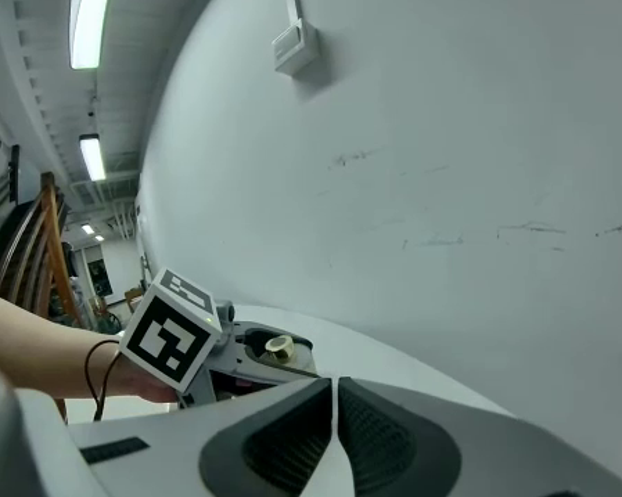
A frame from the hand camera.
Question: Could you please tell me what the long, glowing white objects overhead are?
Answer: Ceiling lights

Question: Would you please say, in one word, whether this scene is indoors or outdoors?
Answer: Indoors

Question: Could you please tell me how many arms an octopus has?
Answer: Eight arms

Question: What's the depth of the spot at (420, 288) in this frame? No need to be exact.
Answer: ~29 cm

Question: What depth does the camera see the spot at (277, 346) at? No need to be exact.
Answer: ~20 cm

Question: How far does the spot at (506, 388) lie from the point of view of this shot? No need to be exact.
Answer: ~20 cm

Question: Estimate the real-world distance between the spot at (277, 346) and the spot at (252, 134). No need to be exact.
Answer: ~52 cm

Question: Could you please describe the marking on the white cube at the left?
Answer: It has black square patterns with blocky white shapes inside, like a fiducial marker.

